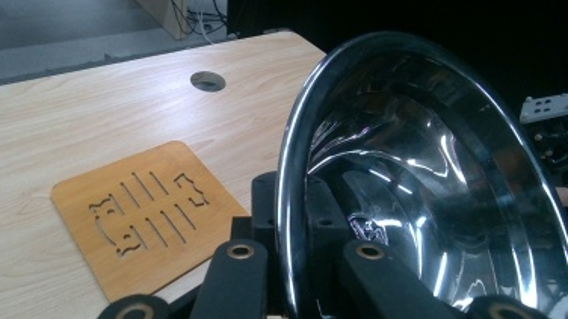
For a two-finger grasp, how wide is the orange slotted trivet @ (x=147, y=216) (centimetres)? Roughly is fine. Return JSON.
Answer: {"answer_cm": 14}
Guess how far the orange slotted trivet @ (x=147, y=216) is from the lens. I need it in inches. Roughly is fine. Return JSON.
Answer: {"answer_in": 12}
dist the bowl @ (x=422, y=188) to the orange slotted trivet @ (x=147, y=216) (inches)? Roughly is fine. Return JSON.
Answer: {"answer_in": 9}
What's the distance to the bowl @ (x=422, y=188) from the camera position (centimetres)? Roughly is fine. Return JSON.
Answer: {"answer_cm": 18}
